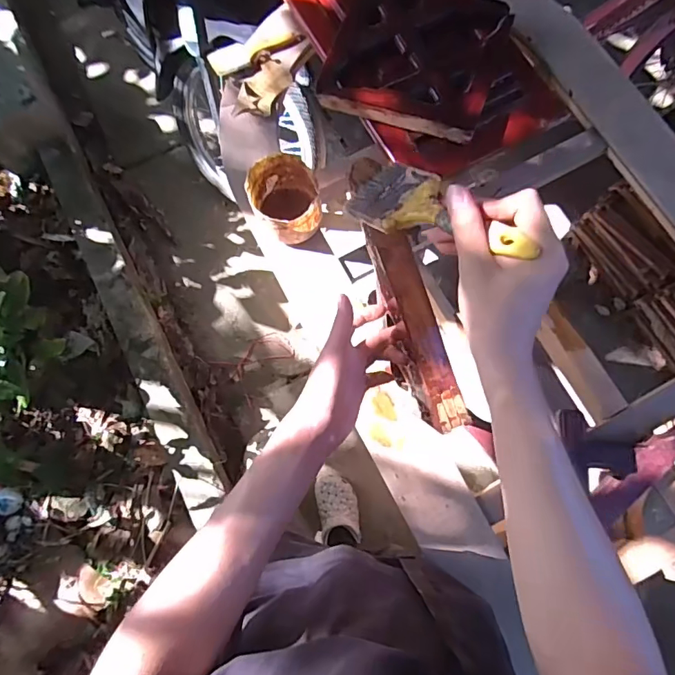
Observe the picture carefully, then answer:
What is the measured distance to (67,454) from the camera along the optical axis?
1.478 meters

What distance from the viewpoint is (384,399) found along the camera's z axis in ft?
2.636

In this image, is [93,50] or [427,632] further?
[93,50]

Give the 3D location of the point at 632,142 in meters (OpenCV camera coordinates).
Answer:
(0.552, -0.365, 0.884)

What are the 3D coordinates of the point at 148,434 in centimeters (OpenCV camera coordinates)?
(-60.5, 31.1, 151.5)

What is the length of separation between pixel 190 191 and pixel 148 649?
5.199ft

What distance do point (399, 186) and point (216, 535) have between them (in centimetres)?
35.5

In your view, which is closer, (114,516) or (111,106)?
(114,516)

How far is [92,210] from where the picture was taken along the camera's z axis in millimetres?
1581

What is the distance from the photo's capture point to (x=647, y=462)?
744 mm

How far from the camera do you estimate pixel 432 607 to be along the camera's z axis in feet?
1.623

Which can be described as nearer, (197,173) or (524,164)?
(524,164)

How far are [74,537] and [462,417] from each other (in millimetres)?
1357

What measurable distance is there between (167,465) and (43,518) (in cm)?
39.5

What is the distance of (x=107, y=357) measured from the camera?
5.094 ft

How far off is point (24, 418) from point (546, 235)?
5.445 ft

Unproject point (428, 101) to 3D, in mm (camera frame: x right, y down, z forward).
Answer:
(165, -428, 855)

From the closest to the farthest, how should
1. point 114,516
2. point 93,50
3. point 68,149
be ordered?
point 114,516 < point 68,149 < point 93,50

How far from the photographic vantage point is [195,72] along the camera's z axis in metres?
1.342

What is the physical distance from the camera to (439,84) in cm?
85.8

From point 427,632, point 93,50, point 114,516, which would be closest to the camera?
point 427,632

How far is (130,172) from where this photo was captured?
1736 millimetres

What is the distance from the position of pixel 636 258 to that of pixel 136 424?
1.667 m
